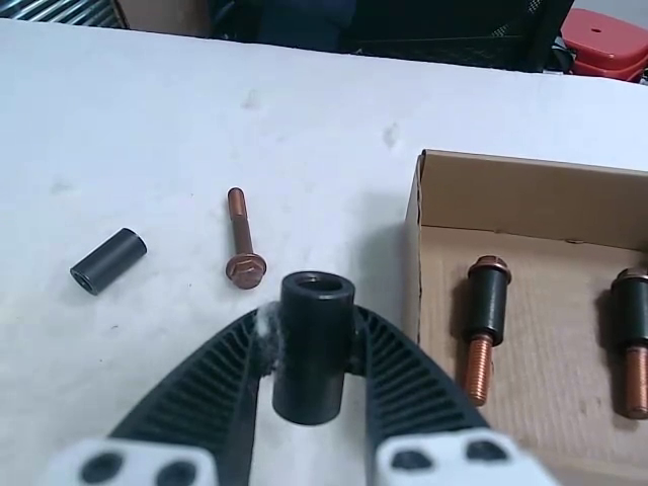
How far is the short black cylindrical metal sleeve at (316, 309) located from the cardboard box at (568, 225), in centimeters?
~19.2cm
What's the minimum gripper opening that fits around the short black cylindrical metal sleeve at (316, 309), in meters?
0.018m, roughly.
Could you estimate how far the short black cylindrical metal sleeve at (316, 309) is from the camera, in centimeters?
Roughly 11.3cm.
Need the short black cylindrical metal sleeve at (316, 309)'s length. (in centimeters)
Around 4.1cm long.
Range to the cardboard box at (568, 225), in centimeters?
That's 25.0cm.
